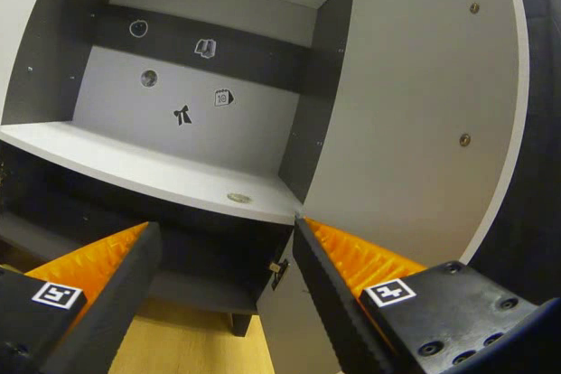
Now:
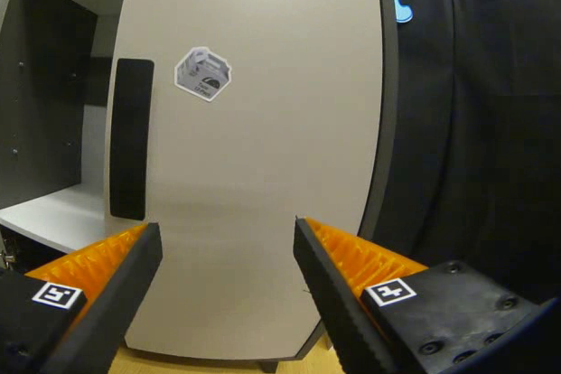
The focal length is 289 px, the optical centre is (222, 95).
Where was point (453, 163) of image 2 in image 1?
hidden
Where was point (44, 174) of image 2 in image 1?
[44, 102]
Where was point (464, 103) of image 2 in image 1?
hidden
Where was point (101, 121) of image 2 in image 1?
[109, 65]
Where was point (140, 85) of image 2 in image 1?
moved
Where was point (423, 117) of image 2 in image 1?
hidden
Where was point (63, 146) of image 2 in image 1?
[67, 79]
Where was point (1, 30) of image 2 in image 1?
out of view
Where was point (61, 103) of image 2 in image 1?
[76, 38]
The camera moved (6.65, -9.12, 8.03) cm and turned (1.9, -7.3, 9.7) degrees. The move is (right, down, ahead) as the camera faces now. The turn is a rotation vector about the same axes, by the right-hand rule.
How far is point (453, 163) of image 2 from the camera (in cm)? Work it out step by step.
In image 1: hidden, so can't triangulate
Estimated depth ≈ 83.1 cm
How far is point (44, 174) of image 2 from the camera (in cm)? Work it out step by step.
In image 1: (44, 102)
Lens distortion: too large to triangulate
Estimated depth ≈ 47.1 cm
